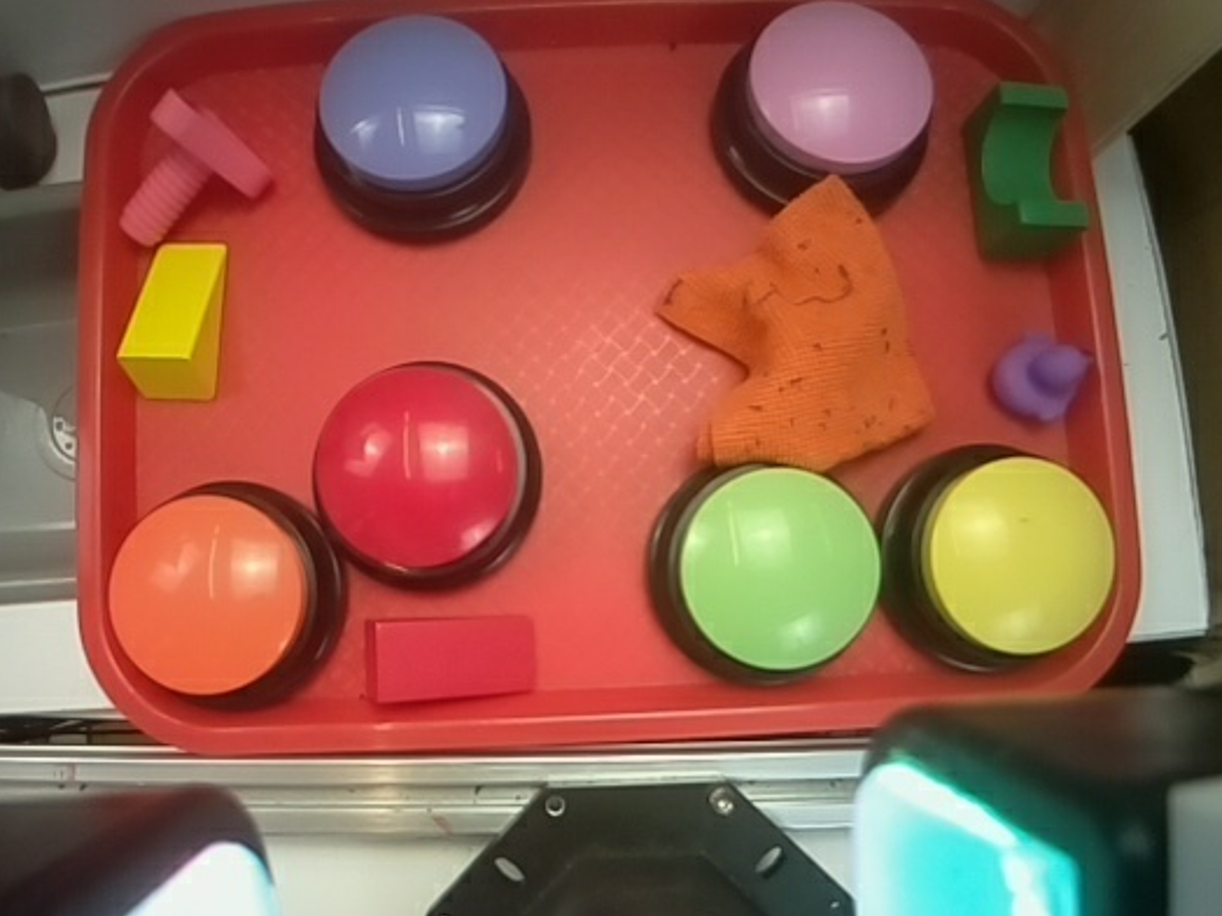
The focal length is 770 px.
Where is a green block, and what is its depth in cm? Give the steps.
Location: (1024, 222)
Endpoints: (1012, 83), (1037, 256)
Size in pixels = √((1037 - 1012)² + (256 - 83)²) = 175 px
True size ≈ 6.8 cm
Distance = focal length · true size / size in pixels = 770 · 6.8 / 175 = 29.9 cm
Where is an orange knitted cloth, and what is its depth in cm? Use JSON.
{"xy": [805, 313], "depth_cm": 27.3}
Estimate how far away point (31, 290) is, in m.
0.314
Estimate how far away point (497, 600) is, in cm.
30.2
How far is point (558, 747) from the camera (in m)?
0.292
